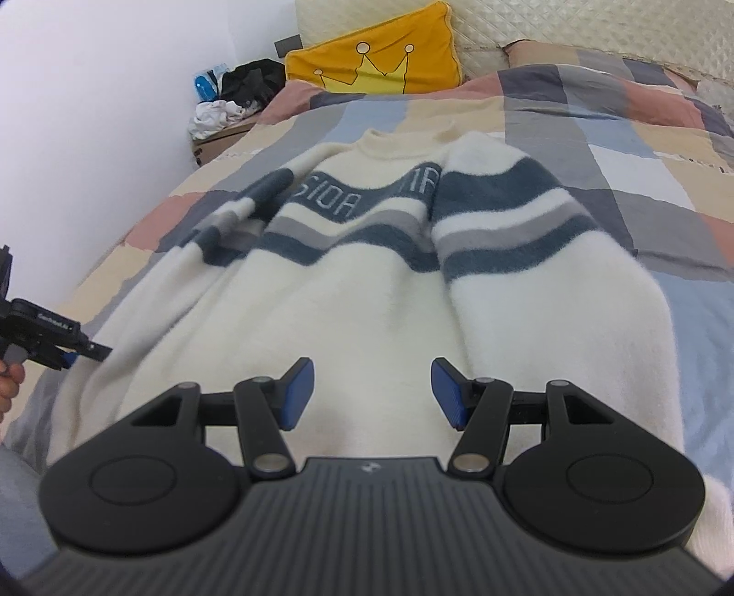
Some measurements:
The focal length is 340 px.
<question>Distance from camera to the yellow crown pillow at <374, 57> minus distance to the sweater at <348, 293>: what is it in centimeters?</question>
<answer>About 64.8 centimeters</answer>
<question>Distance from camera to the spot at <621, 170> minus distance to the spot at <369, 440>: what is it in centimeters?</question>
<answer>About 22.7 centimeters</answer>
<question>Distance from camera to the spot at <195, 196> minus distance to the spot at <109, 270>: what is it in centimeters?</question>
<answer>About 13.9 centimeters</answer>
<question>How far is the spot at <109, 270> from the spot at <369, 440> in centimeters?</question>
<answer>About 60.2 centimeters</answer>
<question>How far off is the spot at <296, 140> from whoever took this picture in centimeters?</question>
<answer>About 76.5 centimeters</answer>
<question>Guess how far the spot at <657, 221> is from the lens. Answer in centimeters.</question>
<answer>About 32.0 centimeters</answer>
